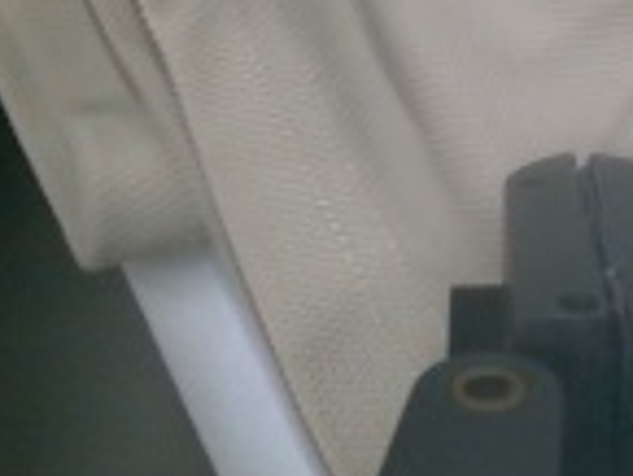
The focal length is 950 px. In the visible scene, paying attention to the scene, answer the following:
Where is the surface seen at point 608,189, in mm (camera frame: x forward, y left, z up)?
(88, -28, 5)

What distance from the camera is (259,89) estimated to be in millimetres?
120

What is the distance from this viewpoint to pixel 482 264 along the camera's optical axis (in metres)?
0.103

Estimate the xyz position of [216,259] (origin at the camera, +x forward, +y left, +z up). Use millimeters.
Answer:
(119, 11, -2)

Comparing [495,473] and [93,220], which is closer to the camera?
[495,473]

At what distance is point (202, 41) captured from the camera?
12.3 centimetres

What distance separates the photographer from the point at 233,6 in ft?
0.412

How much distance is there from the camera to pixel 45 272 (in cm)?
21.2

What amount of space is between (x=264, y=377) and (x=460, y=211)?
0.029m

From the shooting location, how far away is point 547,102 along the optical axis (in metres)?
0.111

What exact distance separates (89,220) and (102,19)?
0.095 feet

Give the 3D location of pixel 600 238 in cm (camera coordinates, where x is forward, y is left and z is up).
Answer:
(8.2, -2.5, 0.0)

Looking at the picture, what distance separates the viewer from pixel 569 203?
0.088m

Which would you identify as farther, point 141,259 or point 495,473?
point 141,259

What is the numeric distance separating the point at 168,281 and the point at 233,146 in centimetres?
1.9

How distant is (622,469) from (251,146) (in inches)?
2.39

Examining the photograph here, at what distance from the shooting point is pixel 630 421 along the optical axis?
0.073m

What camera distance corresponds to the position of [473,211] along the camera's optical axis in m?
0.107

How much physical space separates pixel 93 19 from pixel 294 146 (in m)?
0.037
